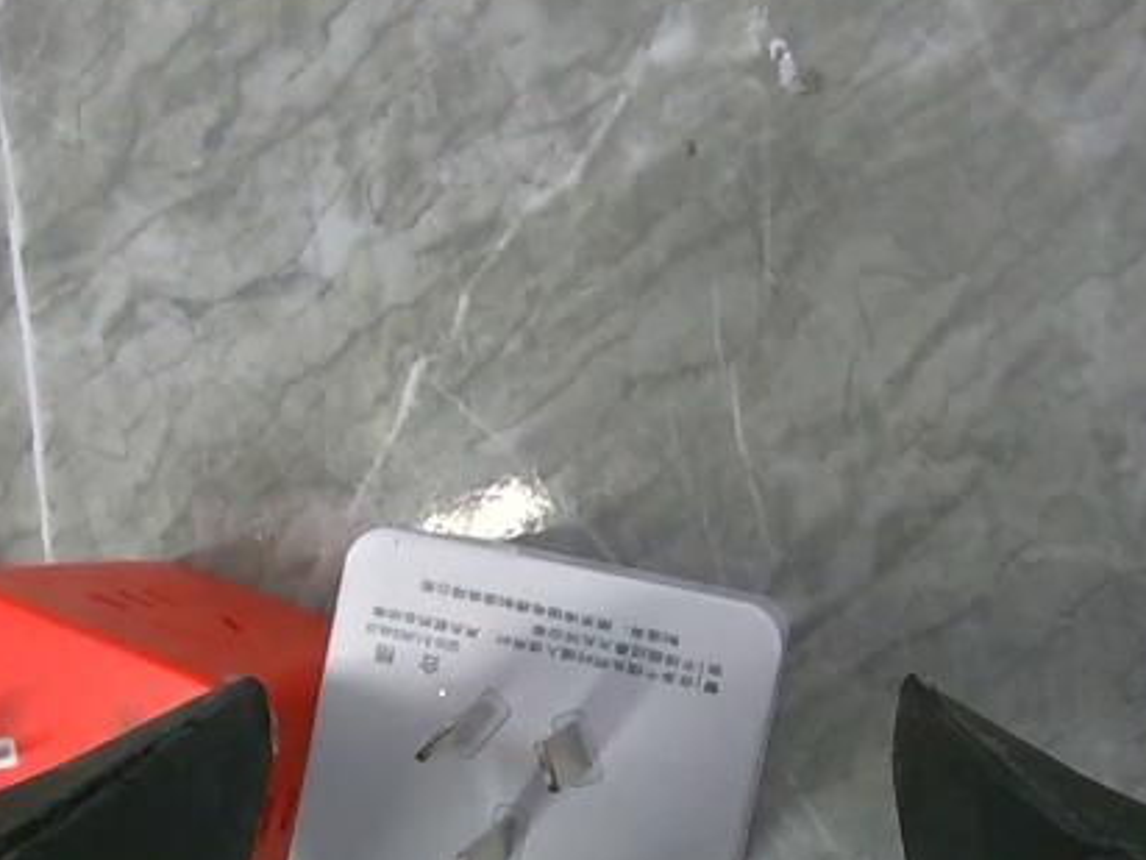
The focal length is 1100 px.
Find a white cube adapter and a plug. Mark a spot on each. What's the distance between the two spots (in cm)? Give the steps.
White cube adapter: pixel (541, 750), depth ≈ 13.9 cm
Plug: pixel (20, 666), depth ≈ 15.7 cm
Gap in the image plane ≈ 7.7 cm
Depth gap = 15.7 - 13.9 = 1.8 cm
Straight-line distance = sqrt(gap in the image plane^2 + depth gap^2) = sqrt(7.7^2 + 1.8^2) = 7.9 cm
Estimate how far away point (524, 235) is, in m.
0.199
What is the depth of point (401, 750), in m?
0.144
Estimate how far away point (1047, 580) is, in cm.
18.6
